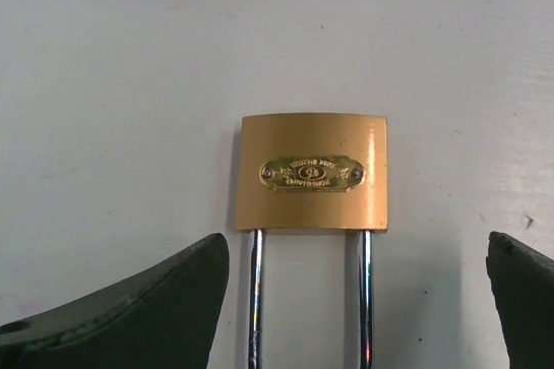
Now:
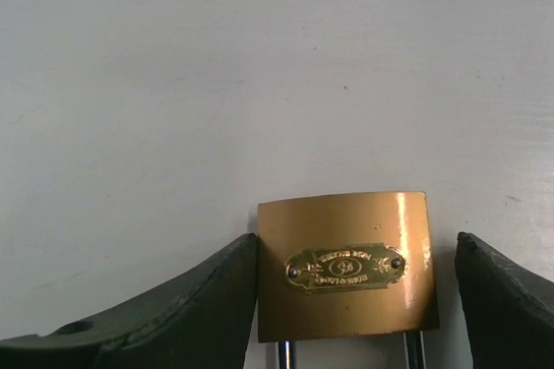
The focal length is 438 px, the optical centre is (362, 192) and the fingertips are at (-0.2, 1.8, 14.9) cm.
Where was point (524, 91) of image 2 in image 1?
[478, 43]
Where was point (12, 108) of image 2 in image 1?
[23, 22]
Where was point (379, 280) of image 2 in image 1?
[340, 185]
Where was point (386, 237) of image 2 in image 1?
[350, 151]
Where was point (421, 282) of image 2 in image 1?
[377, 191]
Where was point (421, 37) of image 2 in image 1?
out of view
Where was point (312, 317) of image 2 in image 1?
[280, 211]
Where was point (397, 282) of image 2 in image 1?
[355, 188]
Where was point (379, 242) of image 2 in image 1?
[343, 155]
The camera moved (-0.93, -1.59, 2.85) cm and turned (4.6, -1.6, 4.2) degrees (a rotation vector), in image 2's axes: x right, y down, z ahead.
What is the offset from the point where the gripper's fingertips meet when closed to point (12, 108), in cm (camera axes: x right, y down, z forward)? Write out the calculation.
Match in image 1: (23, 22)
Lens distortion: small
Corrected for the turn = (23, 22) rotated by (-4.6, 1.6, -4.2) degrees = (40, 88)
Shift in x = 40 − 12 = 28 px
Pixels from centre = 40 − 362 = -322 px
Depth = (focal length × move right − pixels from centre × move ahead) / shift = (438 × (-0.93) − (-322) × 2.85) / 28 = (-407.34 − (-917.7)) / 28 = 510.36 / 28 = 18.2 cm
Right of the camera ≈ -14.7 cm
Down from the camera ≈ -3.6 cm
Offset = (right, down, depth) − fingertips = (-14.7, -3.6, 18.2) − (-0.2, 1.8, 14.9) = (-14.5, -5.4, 3.3) cm
Between the fingers? no
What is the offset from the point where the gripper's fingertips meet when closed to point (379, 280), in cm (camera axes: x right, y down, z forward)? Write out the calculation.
Match in image 1: (340, 185)
Lens distortion: small
Corrected for the turn = (340, 185) rotated by (-4.6, 1.6, -4.2) degrees = (353, 221)
Shift in y = 221 − 280 = -59 px
Pixels from centre = 221 − 192 = 29 px
Depth = (focal length × move down − pixels from centre × move ahead) / shift = (438 × (-1.59) − 29 × 2.85) / (-59) = (-696.42 − 82.65) / (-59) = -779.07 / (-59) = 13.2 cm
Right of the camera = (x − centre x) × depth / focal length = (379 − 362) × 13.2 / 438 = 0.5 cm
Down from the camera = (y − centre y) × depth / focal length = (280 − 192) × 13.2 / 438 = 2.7 cm
Offset = (right, down, depth) − fingertips = (0.5, 2.7, 13.2) − (-0.2, 1.8, 14.9) = (0.7, 0.9, -1.7) cm
Between the fingers? yes
